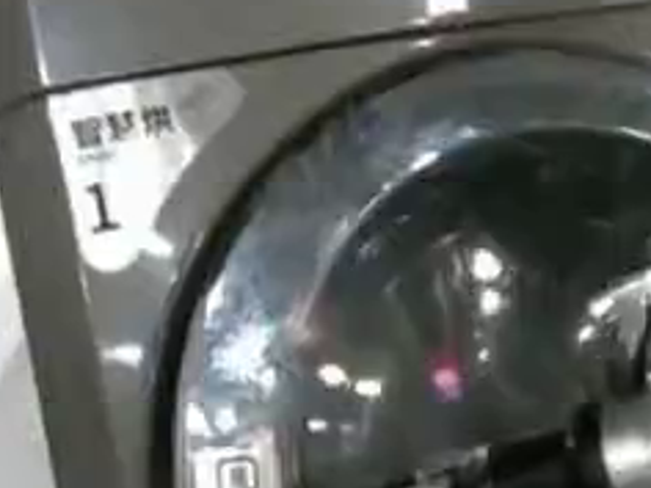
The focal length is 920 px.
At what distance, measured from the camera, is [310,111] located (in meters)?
0.63

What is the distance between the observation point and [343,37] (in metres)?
0.65

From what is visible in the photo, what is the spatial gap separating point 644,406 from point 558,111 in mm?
322

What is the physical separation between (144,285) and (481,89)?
268mm

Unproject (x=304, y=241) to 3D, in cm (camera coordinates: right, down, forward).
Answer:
(-1.1, -0.1, 62.6)

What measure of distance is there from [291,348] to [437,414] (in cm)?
11.2

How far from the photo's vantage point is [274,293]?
2.019 ft

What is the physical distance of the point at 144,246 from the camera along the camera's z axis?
0.60m

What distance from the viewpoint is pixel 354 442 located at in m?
0.62

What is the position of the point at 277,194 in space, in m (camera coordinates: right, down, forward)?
(-0.029, -0.033, 0.624)

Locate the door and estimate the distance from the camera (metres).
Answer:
(497, 340), 0.647 metres

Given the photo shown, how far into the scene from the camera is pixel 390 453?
0.62 meters

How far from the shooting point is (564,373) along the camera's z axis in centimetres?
64.1

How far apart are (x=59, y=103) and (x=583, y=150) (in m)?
0.36

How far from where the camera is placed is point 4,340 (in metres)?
1.28
